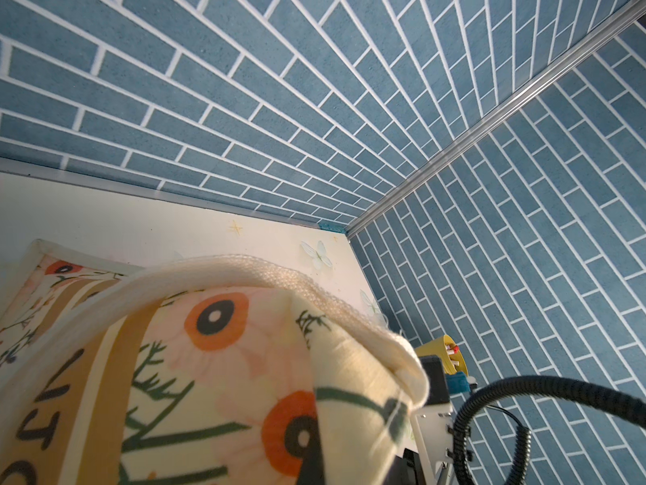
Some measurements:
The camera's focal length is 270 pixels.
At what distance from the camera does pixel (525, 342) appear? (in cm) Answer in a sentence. From the viewpoint of this photo, pixel (525, 342) is 68.7 cm away.
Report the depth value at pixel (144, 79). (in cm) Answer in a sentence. In camera coordinates, pixel (144, 79) has a depth of 34.9 cm.
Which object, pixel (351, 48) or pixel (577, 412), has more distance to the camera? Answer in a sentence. Depth comparison of pixel (351, 48) and pixel (577, 412): the farther is pixel (577, 412).
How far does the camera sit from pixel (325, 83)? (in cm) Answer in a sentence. The camera sees pixel (325, 83) at a depth of 45.3 cm.
